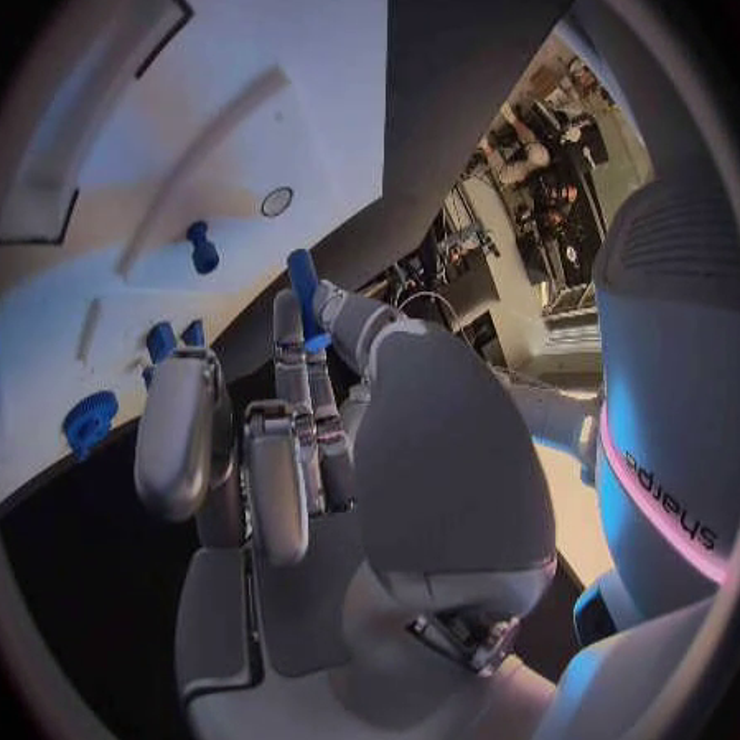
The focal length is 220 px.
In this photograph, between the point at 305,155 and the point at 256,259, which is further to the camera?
the point at 256,259

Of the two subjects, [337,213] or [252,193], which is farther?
[337,213]

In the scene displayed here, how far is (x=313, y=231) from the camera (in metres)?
0.19

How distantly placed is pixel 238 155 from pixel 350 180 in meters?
0.10

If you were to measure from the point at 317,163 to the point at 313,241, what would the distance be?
3.69 inches

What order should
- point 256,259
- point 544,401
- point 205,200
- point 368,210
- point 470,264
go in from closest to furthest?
1. point 205,200
2. point 256,259
3. point 368,210
4. point 544,401
5. point 470,264

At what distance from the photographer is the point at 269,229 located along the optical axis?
0.14 meters

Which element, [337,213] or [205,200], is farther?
[337,213]

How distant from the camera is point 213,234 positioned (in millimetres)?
98

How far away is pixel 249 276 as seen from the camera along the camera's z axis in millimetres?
171

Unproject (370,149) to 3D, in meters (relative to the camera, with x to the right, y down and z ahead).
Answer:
(0.001, -0.126, 0.129)

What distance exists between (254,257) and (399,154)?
5.45 inches

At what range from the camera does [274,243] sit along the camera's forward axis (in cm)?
15.7

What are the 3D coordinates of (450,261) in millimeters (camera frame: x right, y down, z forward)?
(554, -600, 1407)

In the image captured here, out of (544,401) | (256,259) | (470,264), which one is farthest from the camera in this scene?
(470,264)

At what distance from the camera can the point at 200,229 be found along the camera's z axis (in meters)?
0.08

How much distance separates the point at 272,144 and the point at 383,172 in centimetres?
12.0

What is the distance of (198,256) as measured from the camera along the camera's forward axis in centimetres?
8.4

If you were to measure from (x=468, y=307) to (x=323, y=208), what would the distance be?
145.8cm

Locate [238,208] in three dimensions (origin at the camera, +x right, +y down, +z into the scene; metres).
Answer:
(-0.072, -0.072, 0.097)

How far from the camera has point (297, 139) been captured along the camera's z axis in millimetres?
87

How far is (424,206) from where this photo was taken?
0.32 metres

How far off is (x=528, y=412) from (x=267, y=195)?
1.585ft
